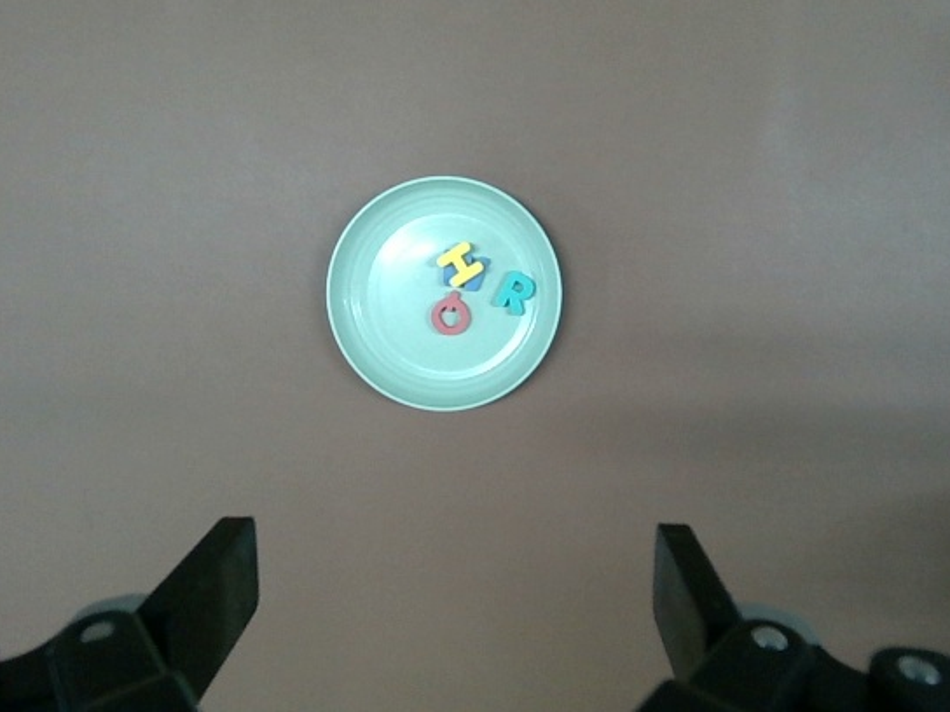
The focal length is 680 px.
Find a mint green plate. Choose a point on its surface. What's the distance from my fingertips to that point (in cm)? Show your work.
Where the fingertips would meet: pixel (457, 556), depth ≈ 16.4 cm
Mint green plate: pixel (386, 285), depth ≈ 59.3 cm
Ahead = object depth - fingertip depth = 59.3 - 16.4 = 42.9 cm
Right of the fingertips ≈ -8.8 cm
Down from the fingertips ≈ -7.6 cm
Total distance = sqrt(ahead^2 + right^2 + down^2) = sqrt(42.9^2 + (-8.8)^2 + (-7.6)^2) = 44.4 cm
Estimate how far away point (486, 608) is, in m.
0.61
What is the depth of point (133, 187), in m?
0.60
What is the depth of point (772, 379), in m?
0.60
